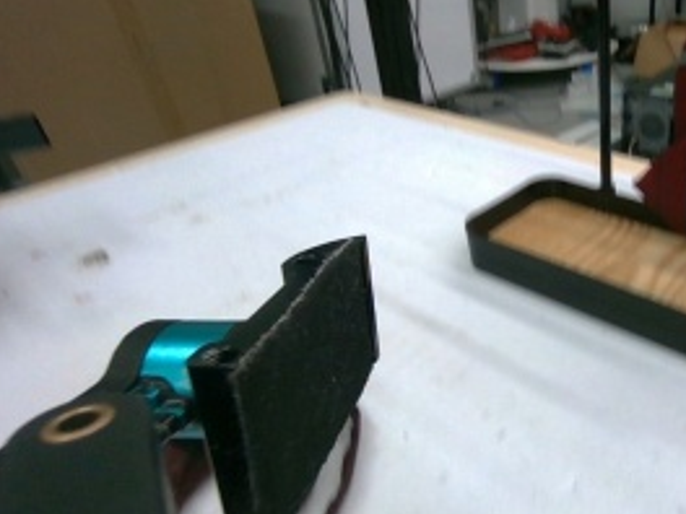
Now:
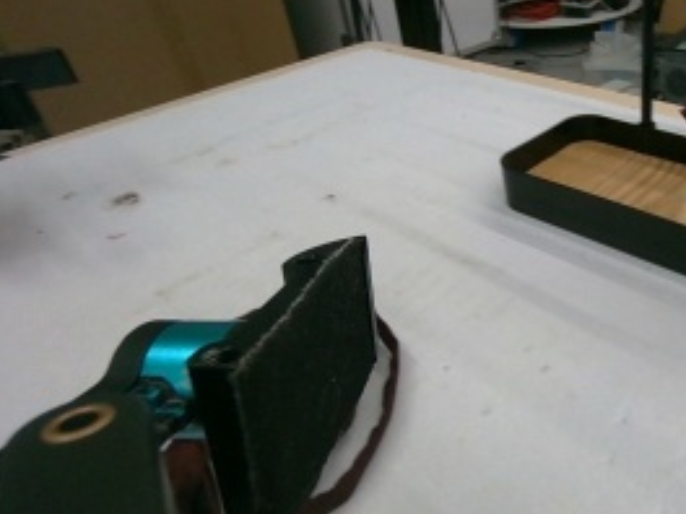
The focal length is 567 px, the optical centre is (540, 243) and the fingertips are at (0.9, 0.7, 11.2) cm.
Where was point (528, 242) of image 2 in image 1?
[490, 305]
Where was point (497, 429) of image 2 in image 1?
[453, 496]
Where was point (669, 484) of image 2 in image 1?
out of view
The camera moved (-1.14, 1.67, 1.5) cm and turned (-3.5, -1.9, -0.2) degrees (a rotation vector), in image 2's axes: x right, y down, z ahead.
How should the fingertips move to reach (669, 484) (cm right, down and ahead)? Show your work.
Match in image 1: out of view, so can't triangulate
Estimated depth ≈ 20.3 cm
Right of the camera = (x - centre x) * depth / focal length = (669 - 540) * 20.3 / 567 = 4.6 cm
Down from the camera = (y - centre y) * depth / focal length = (484 - 243) * 20.3 / 567 = 8.6 cm
From the fingertips = (right, down, depth) - fingertips = (4.6, 8.6, 20.3) - (0.9, 0.7, 11.2) = (3.7, 7.9, 9.1) cm
Between the fingers? no
